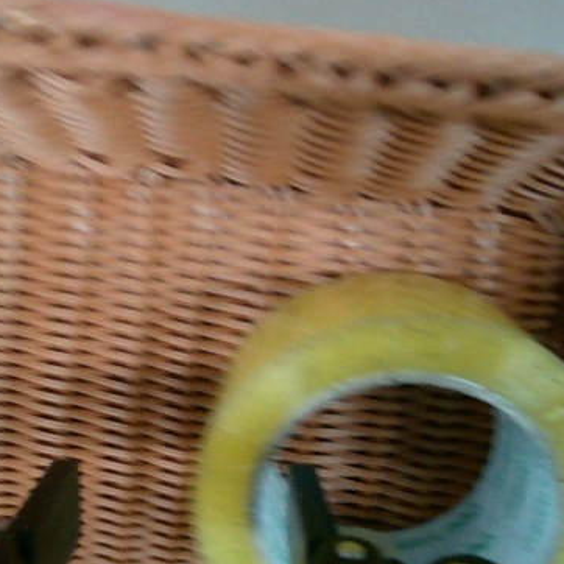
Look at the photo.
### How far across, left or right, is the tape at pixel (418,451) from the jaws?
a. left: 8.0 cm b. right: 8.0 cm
b

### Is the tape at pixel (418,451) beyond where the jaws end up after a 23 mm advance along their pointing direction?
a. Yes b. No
a

